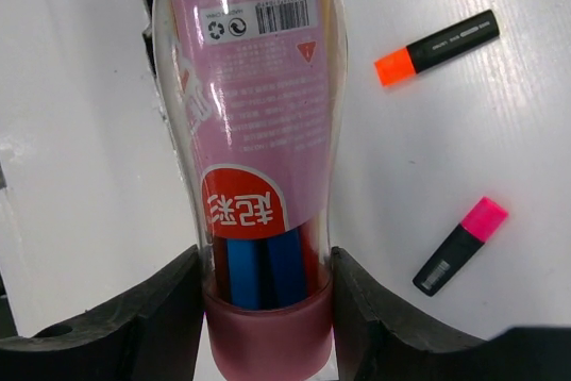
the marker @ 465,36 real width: 0.024 m
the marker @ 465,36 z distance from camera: 0.352 m
